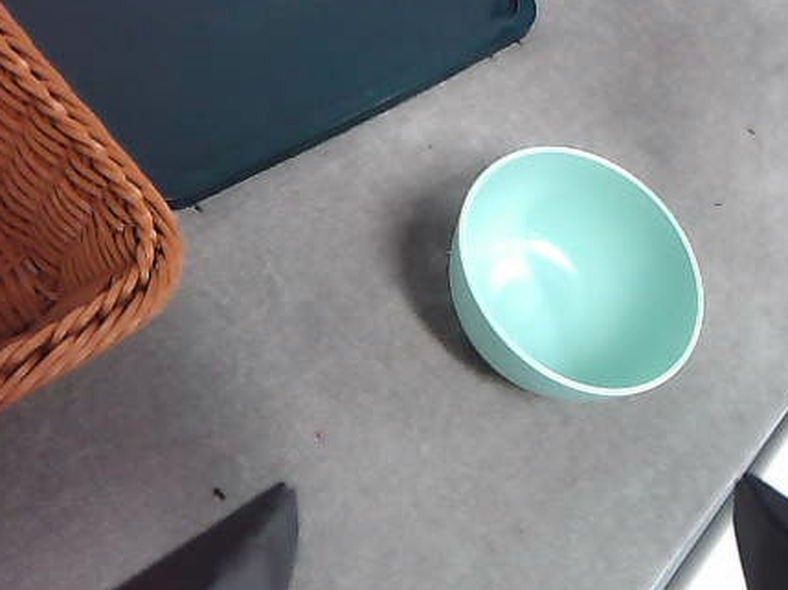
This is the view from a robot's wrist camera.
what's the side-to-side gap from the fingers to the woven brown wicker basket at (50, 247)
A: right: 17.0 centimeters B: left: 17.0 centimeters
B
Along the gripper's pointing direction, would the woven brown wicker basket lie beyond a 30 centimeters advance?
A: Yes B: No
B
